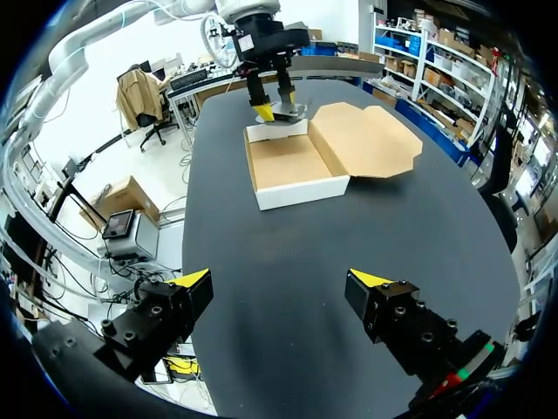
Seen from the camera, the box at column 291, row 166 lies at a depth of 34.0 centimetres.
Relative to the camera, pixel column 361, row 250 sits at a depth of 23.2 centimetres.
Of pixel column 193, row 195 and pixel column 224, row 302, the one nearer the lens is pixel column 224, row 302.
